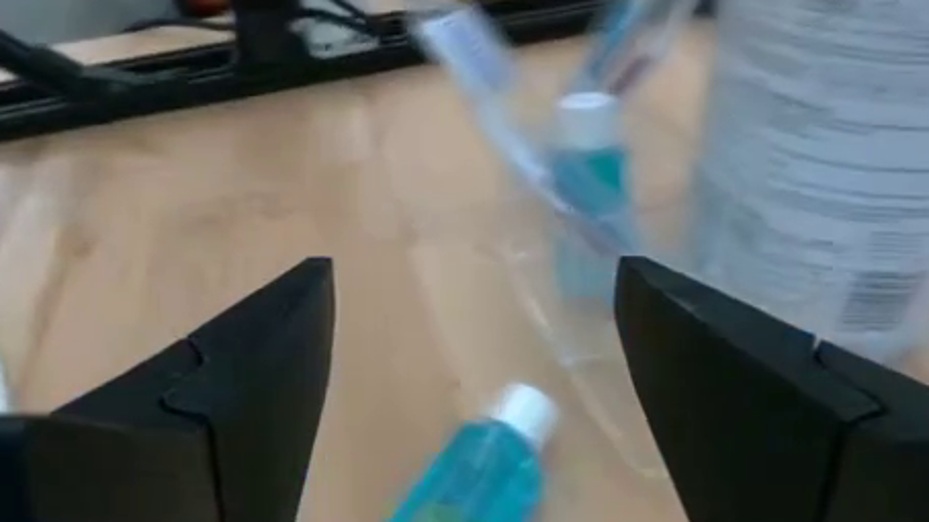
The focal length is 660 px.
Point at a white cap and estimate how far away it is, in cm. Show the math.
Position in the image: (522, 408)
Opposite edges: (501, 393), (551, 430)
Size in the image = √((551 - 501)² + (430 - 393)²) = 62 px
Physical size ≈ 2.2 cm
Depth = focal length × physical size / size in the image = 660 × 2.2 / 62 = 23.4 cm
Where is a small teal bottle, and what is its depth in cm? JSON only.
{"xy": [477, 492], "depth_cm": 22.3}
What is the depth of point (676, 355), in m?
0.086
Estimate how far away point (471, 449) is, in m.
0.235
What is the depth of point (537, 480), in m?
0.234
